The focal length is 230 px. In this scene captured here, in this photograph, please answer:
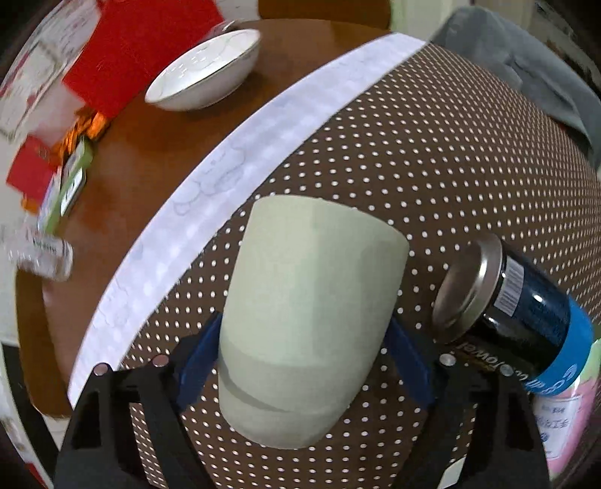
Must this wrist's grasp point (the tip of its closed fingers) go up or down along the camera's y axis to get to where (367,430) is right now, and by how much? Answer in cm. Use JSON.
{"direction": "down", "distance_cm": 8.5}

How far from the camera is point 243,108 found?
0.711 ft

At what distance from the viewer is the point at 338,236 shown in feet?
0.246

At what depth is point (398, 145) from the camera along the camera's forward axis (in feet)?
0.547

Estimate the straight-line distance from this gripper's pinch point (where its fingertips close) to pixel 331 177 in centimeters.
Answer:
10.2

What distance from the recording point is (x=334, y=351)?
0.074 metres

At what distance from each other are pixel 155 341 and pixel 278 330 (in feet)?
0.515

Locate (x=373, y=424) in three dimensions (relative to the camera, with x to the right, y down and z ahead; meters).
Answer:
(0.048, 0.115, 0.117)

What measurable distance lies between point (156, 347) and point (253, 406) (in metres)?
0.138

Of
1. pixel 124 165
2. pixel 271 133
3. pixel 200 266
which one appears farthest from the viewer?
pixel 124 165

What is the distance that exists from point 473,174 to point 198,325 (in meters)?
0.257

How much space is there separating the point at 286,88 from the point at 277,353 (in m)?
0.261

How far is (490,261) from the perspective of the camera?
0.077 metres

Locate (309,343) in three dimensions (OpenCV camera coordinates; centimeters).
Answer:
(0.2, 3.1, 7.3)

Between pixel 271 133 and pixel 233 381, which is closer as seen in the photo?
pixel 233 381

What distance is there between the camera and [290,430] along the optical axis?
0.075 m

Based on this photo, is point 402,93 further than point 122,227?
No

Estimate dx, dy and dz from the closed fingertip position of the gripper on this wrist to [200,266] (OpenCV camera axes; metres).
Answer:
(-0.081, -0.023, 0.041)

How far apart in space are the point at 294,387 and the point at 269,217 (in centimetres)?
6.4

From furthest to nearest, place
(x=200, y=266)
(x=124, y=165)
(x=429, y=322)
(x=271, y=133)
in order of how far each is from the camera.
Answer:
(x=124, y=165) > (x=271, y=133) > (x=200, y=266) > (x=429, y=322)

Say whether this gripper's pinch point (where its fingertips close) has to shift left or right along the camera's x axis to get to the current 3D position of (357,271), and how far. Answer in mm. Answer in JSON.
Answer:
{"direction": "right", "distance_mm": 19}

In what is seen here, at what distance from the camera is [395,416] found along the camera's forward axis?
11.6 cm

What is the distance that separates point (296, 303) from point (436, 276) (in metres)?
0.110

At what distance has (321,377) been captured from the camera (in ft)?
0.241

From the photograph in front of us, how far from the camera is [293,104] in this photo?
0.201 metres

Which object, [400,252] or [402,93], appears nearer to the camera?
[400,252]

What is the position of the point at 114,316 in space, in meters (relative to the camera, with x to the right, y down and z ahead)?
(-0.201, 0.069, 0.178)
